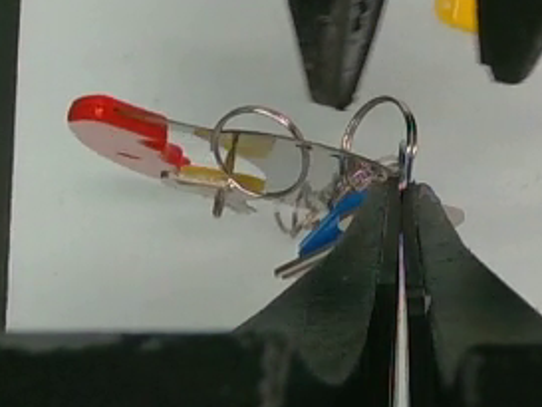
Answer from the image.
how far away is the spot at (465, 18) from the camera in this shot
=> 15.6 inches
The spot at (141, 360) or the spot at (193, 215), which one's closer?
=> the spot at (141, 360)
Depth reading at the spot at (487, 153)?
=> 15.6 inches
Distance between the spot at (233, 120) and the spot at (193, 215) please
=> 1.8 inches
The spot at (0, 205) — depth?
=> 13.5 inches
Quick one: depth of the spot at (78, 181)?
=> 13.6 inches
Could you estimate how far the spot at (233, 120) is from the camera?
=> 14.4 inches
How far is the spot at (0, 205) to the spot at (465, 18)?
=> 9.4 inches
